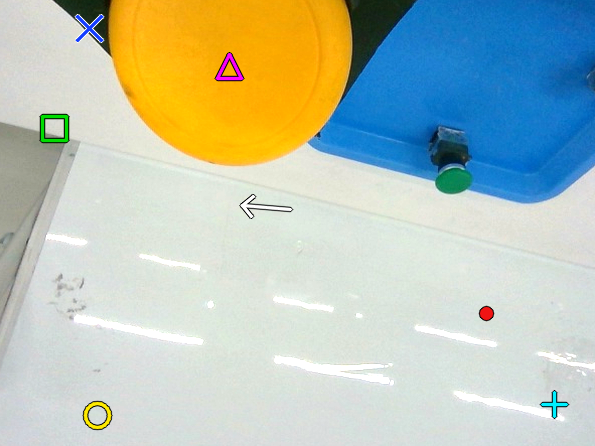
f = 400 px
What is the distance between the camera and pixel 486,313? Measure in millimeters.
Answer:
Approximately 638 millimeters.
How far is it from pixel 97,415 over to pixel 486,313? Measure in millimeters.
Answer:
Roughly 580 millimeters in a straight line.
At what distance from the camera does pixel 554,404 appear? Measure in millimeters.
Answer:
Roughly 626 millimeters from the viewpoint.
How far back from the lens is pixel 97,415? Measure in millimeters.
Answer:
Maybe 528 millimeters.
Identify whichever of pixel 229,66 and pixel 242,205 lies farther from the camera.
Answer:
I'd go with pixel 242,205.
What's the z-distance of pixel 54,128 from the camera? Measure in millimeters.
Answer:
That's 556 millimeters.
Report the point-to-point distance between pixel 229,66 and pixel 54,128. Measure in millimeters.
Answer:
Roughly 602 millimeters in a straight line.
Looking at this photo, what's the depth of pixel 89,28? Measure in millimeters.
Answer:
It's roughly 67 millimeters from the lens.
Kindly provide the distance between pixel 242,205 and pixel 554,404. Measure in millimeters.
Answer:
It's about 563 millimeters.
